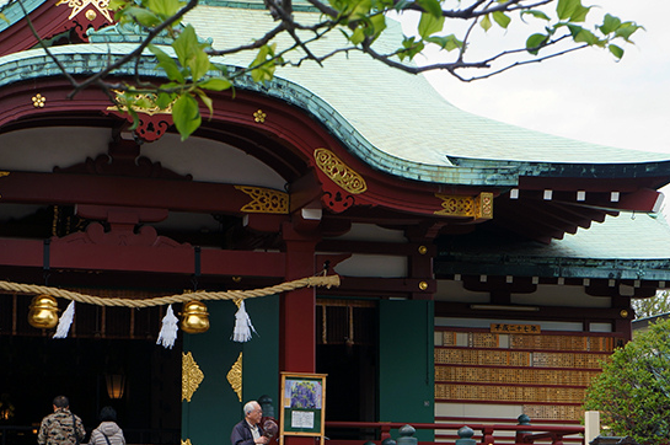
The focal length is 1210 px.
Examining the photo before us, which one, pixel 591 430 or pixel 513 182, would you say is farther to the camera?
pixel 513 182

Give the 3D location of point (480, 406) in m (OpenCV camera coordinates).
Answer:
(2.04, 2.59, 16.95)

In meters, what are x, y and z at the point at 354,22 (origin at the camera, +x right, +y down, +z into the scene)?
(0.06, -0.67, 4.09)

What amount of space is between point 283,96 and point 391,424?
432 centimetres

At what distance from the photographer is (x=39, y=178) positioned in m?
14.2

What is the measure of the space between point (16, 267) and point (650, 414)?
759 centimetres

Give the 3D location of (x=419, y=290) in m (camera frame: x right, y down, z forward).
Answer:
(1.15, 0.92, 16.34)

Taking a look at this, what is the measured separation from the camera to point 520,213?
17.2 metres

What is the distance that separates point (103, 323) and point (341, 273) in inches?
127

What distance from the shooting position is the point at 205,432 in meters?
15.4

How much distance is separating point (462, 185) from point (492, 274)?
2.66m

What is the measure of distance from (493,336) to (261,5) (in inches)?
277

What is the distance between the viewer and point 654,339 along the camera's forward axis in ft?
43.6

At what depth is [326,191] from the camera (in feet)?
45.8

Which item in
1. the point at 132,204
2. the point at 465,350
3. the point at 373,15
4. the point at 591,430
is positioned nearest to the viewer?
the point at 373,15

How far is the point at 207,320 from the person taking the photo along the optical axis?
47.7 feet

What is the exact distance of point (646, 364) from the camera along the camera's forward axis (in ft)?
43.5

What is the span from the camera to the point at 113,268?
561 inches

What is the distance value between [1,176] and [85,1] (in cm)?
279

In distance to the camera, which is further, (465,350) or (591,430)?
(465,350)

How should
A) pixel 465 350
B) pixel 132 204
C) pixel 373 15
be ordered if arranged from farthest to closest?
pixel 465 350 > pixel 132 204 > pixel 373 15

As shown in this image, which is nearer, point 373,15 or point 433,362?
point 373,15

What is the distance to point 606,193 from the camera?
52.1 feet
